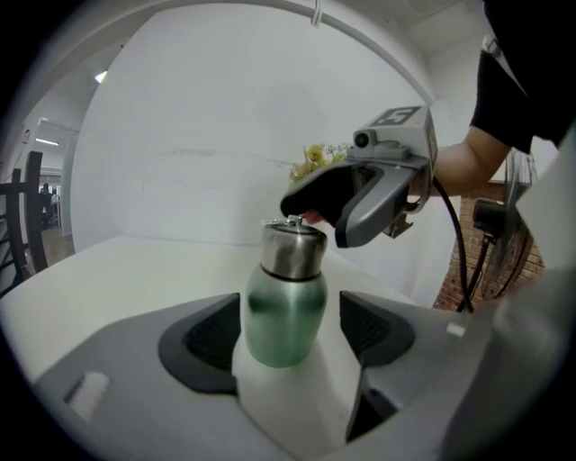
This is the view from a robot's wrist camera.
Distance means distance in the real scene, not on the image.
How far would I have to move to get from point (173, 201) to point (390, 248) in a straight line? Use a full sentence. Point (390, 248) lies at a distance from point (173, 201) of about 100.8 centimetres.
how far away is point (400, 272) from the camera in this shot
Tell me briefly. The camera is separated from point (400, 272) by 75.9 centimetres.
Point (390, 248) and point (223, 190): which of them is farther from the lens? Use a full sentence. Comparing point (223, 190) and point (390, 248), the more distant object is point (390, 248).
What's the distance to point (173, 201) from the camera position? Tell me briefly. The camera sees point (173, 201) at a depth of 35.0 centimetres.
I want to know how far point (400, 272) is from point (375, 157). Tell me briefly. Straight-line distance, point (400, 272) to point (375, 157): 99.4 centimetres.
